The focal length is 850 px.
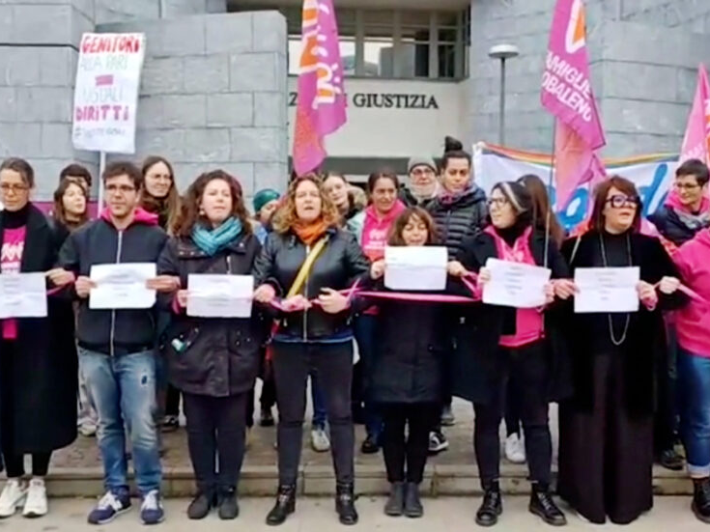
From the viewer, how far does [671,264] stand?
15.8 feet

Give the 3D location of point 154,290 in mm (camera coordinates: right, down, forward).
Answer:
(-1111, 134, 4708)

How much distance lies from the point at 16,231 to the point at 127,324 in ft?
2.96

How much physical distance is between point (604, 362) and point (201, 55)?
9.43 meters

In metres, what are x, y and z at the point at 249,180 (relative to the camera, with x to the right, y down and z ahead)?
(-1.56, -1.27, 12.59)

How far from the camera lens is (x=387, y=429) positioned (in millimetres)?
4982

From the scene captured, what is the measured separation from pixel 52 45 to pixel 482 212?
8.82m

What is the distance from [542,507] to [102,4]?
1137 centimetres

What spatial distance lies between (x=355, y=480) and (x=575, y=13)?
322 cm

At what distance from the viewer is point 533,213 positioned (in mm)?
4749

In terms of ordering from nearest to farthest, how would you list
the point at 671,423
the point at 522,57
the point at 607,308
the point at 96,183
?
the point at 607,308 < the point at 671,423 < the point at 96,183 < the point at 522,57

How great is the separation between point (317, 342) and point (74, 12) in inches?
370

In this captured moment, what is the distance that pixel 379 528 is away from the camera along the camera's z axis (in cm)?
485

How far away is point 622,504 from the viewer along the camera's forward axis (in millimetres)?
4856

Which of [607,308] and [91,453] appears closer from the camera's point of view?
[607,308]

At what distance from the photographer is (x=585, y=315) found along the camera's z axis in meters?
4.82

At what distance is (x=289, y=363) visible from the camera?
4.86 meters

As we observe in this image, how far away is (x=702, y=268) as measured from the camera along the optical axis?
476 cm

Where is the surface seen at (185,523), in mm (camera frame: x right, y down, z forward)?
(-976, 1490, 4913)

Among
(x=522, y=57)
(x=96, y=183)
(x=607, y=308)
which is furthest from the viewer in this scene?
(x=522, y=57)

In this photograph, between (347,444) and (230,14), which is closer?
(347,444)

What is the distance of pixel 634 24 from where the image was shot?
1345cm
